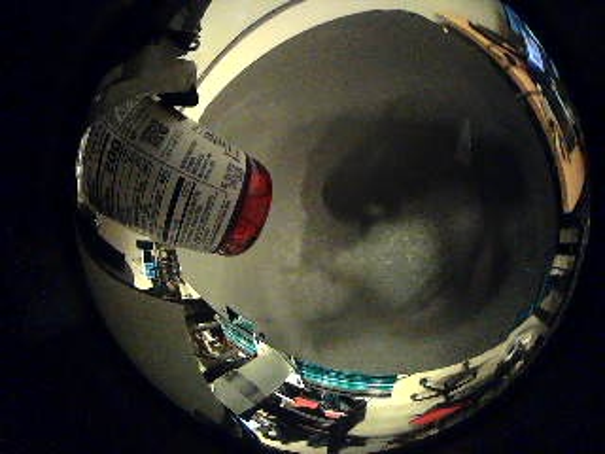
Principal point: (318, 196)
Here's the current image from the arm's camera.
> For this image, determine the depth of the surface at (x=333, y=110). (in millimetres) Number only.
192
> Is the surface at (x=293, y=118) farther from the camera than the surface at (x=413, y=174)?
yes
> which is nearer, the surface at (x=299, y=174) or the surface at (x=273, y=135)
surface at (x=299, y=174)
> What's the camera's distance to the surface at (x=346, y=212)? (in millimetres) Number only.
155
